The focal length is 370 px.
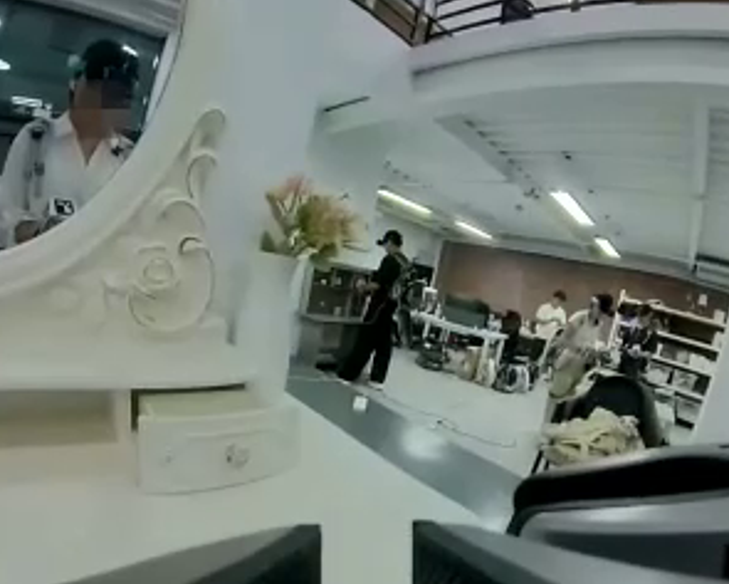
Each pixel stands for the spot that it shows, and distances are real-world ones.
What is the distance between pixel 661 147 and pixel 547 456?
2.900 metres

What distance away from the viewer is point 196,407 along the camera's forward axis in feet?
1.331

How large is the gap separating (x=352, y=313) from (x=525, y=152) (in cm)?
254.1

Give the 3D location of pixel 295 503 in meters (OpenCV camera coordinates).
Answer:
(-0.072, 0.215, 0.340)

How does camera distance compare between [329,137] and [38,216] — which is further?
[329,137]

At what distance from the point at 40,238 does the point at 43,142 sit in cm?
12.8

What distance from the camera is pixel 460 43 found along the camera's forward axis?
2.473 m

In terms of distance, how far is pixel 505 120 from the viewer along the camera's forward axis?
128.60 inches

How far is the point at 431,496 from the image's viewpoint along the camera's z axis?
396 mm

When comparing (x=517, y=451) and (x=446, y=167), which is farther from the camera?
(x=446, y=167)

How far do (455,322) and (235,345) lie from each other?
15.661ft

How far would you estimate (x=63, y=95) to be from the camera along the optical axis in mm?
374

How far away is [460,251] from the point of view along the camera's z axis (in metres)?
5.371

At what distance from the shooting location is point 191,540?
0.838 feet

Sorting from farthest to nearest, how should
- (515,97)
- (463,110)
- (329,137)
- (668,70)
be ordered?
(329,137) > (463,110) > (515,97) > (668,70)

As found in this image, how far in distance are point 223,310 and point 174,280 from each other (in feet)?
0.403

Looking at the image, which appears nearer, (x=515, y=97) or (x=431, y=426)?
(x=515, y=97)

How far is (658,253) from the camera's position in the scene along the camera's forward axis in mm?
4535

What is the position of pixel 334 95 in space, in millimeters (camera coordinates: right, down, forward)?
(-248, -1679, 3065)

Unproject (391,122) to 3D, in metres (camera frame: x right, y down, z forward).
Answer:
(0.246, -1.566, 3.364)

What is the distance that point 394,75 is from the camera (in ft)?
9.123

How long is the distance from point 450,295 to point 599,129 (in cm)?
295.8

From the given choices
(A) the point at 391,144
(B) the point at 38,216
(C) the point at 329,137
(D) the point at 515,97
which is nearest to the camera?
(B) the point at 38,216
